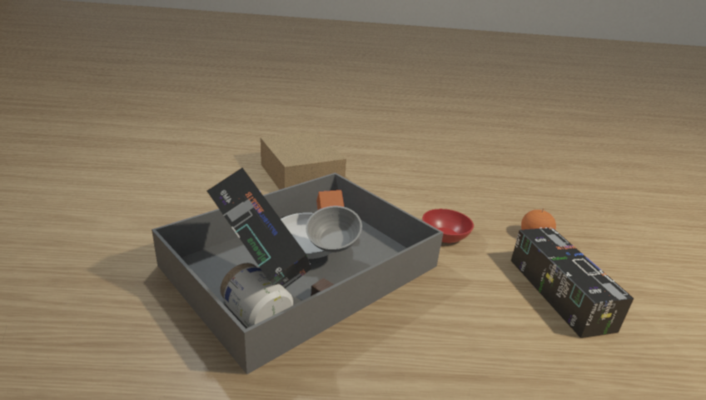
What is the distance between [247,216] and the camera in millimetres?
654

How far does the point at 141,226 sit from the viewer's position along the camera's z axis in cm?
91.0

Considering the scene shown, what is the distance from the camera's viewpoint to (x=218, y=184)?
0.669 metres

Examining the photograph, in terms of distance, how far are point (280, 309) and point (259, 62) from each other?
1.834 metres

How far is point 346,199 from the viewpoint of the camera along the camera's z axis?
1.001 metres

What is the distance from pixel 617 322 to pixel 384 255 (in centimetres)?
39.4

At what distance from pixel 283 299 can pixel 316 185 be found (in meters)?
0.369

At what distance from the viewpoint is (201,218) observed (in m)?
0.821

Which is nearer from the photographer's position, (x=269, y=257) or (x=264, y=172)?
(x=269, y=257)

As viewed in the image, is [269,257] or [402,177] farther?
[402,177]

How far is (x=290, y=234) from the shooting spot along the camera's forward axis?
25.43 inches

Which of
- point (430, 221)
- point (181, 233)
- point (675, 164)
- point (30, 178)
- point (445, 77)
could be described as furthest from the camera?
point (445, 77)

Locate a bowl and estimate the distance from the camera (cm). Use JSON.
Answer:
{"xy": [449, 223], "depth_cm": 97.8}

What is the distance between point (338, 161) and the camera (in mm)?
1075

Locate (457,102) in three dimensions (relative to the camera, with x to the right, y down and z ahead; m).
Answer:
(0.420, -0.389, 1.852)

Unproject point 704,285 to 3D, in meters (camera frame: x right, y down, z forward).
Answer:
(0.658, 0.160, 0.862)

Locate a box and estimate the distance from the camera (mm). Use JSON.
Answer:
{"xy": [260, 229], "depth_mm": 648}

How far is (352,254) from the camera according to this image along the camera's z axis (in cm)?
86.8

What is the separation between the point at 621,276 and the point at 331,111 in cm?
107.2
